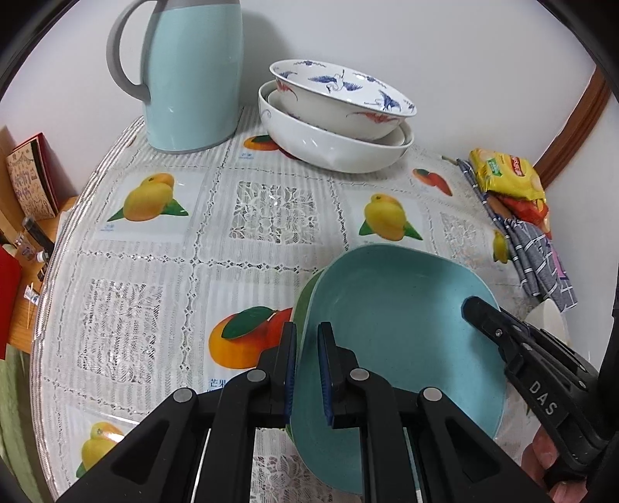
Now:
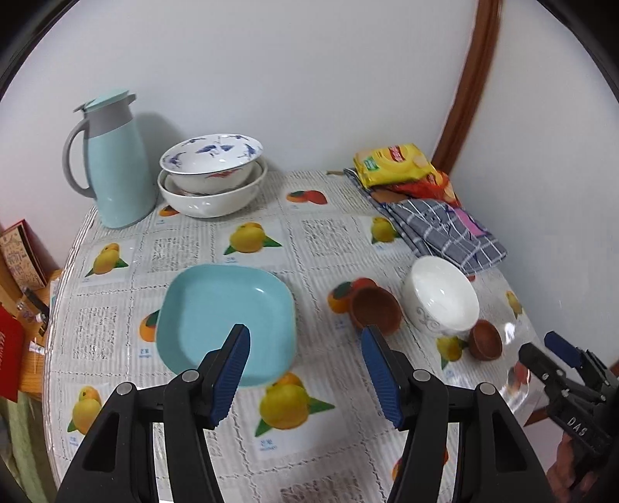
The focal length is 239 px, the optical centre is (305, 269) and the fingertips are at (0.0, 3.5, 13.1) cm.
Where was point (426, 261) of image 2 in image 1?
[549, 305]
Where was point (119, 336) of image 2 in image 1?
[165, 347]
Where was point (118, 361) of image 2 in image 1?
[163, 391]
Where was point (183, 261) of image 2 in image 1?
[291, 227]
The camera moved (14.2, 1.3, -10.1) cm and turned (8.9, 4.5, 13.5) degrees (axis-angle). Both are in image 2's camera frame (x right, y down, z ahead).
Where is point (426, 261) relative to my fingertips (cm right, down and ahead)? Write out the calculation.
Match in image 1: (549, 305)
Lens distortion: too large to triangulate
Estimated depth ≈ 31.3 cm
Right of the camera ≈ 17.4 cm
Down from the camera ≈ -1.1 cm
From the fingertips = (right, down, depth) − fingertips = (17.4, -1.1, 31.3) − (0.0, 3.5, 13.1) = (17.4, -4.6, 18.2) cm
Between the fingers? no
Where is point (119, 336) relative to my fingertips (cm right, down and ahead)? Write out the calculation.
Match in image 1: (165, 347)
Lens distortion: too large to triangulate
Estimated depth ≈ 22.1 cm
Right of the camera ≈ -23.2 cm
Down from the camera ≈ 8.4 cm
From the fingertips = (right, down, depth) − fingertips = (-23.2, 8.4, 22.1) − (0.0, 3.5, 13.1) = (-23.2, 4.9, 9.0) cm
Between the fingers? no
